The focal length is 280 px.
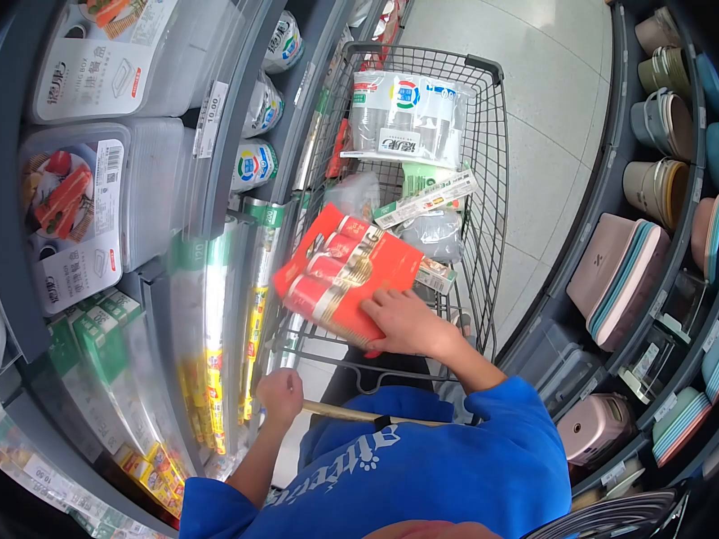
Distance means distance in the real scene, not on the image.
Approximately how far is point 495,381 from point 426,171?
576 millimetres

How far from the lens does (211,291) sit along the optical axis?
0.489 m

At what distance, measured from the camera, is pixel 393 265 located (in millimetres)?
606

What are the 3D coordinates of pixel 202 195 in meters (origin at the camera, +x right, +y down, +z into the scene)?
(-0.216, -0.105, 0.332)

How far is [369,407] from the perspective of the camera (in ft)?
1.930

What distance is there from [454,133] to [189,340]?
850 millimetres

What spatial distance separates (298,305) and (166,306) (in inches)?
10.20

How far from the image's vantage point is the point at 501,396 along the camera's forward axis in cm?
35.2

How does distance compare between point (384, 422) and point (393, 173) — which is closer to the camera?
point (384, 422)

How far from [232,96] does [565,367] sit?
1.541m

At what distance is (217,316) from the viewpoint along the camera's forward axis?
1.711 feet

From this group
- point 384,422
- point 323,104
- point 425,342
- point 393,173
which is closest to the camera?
point 425,342

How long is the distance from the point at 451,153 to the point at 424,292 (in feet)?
1.320

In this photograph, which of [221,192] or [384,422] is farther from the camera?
[384,422]

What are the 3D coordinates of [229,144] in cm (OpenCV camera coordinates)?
(-17.0, -16.9, 31.2)

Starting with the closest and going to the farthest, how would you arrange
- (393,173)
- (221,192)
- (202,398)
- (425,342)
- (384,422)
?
(221,192), (425,342), (384,422), (202,398), (393,173)

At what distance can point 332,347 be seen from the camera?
6.038 feet

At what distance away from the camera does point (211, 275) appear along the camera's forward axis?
474 mm

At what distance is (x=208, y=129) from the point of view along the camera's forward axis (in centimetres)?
27.5

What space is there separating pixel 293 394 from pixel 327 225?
1.242 feet

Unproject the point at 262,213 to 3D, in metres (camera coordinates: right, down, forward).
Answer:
(-0.244, -0.143, 0.660)

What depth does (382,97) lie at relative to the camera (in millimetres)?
628

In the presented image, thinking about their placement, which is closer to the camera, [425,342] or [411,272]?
[425,342]
